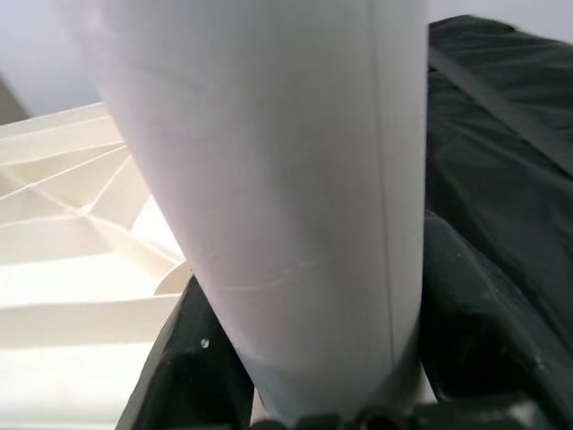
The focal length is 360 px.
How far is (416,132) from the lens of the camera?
5.8 centimetres

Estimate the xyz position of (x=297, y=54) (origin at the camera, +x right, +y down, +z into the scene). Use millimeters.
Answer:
(1, -19, 44)

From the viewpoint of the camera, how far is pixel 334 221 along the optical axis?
0.185 ft

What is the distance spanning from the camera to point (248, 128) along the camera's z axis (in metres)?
0.048

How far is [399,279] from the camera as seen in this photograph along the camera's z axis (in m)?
0.055

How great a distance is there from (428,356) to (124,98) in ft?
0.211

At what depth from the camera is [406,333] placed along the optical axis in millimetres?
60

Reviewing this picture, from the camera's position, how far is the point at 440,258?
0.210 ft

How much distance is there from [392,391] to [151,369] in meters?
0.042

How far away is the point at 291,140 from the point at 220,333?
0.034 metres

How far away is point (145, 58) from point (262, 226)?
1.10 inches

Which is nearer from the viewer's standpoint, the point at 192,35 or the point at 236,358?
the point at 192,35

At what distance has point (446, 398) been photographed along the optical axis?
6.0 cm

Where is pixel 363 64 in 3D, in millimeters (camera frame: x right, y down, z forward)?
(10, -19, 47)

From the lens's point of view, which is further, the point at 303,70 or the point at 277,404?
the point at 277,404

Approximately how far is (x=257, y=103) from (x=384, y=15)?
0.019m

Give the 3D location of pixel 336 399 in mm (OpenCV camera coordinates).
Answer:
(8, 33, 63)

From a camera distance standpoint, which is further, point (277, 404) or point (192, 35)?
point (277, 404)

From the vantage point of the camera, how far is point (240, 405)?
6.4cm

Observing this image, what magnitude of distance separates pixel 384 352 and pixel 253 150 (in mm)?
38

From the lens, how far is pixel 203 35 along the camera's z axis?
0.043 meters
